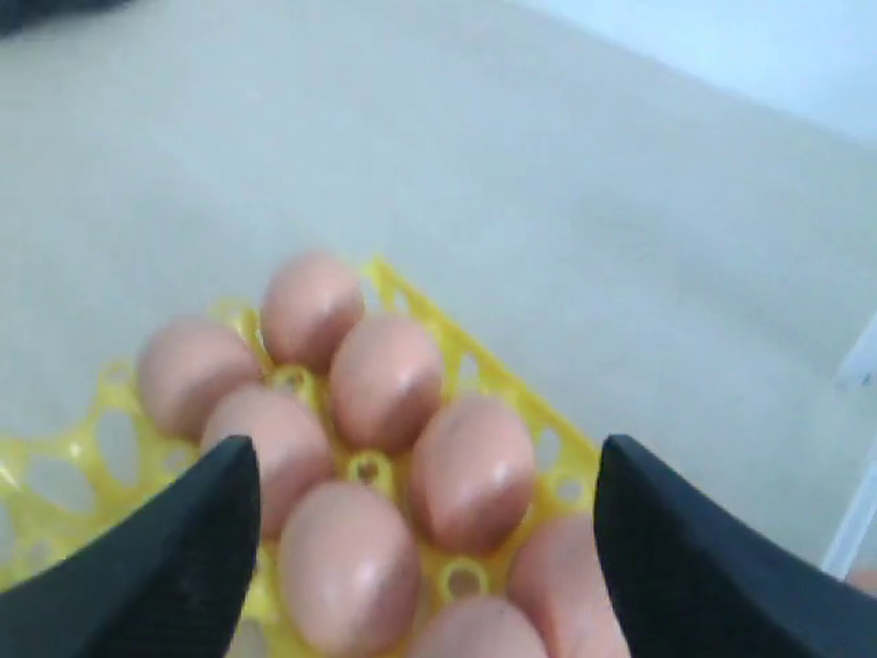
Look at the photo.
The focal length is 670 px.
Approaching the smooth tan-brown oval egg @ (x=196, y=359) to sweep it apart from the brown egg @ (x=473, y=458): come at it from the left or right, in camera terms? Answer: right
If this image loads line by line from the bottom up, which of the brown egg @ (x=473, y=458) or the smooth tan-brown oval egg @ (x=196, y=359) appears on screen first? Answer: the brown egg
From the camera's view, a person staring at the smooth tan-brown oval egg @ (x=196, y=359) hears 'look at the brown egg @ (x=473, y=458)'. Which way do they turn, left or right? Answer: right
